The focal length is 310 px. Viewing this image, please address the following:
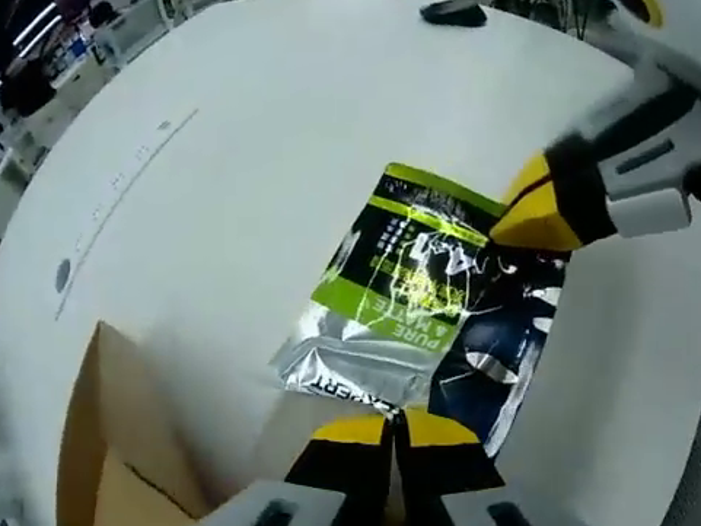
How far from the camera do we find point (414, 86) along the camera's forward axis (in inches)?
9.96

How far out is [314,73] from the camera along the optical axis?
0.286 meters

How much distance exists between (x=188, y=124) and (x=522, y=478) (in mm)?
424

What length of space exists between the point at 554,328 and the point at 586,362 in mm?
31

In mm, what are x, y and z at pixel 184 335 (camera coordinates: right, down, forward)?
(-115, 48, 183)

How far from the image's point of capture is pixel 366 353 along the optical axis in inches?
5.46

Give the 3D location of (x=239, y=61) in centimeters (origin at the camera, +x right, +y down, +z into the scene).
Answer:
(-16.4, -27.3, 33.7)

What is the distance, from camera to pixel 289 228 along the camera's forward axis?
0.202m

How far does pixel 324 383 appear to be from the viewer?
12.1 cm

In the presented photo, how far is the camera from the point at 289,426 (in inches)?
5.91

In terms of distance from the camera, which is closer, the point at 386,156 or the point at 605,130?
the point at 605,130

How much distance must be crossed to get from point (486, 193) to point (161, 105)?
0.430 meters

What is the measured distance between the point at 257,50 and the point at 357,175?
31.0cm

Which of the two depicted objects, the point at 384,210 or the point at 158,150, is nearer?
the point at 384,210

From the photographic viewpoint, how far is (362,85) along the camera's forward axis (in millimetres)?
263

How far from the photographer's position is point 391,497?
0.124 meters

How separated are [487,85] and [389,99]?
10.3cm

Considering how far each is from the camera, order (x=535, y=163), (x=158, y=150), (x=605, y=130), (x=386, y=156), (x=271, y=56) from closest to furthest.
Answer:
(x=605, y=130) → (x=535, y=163) → (x=386, y=156) → (x=158, y=150) → (x=271, y=56)

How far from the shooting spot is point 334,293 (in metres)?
0.157

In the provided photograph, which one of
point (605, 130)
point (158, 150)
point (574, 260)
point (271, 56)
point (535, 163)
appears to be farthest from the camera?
point (271, 56)

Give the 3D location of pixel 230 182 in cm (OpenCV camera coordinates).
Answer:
(-9.9, -6.4, 23.1)

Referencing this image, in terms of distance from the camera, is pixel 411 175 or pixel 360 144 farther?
pixel 360 144

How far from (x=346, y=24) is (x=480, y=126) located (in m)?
0.291
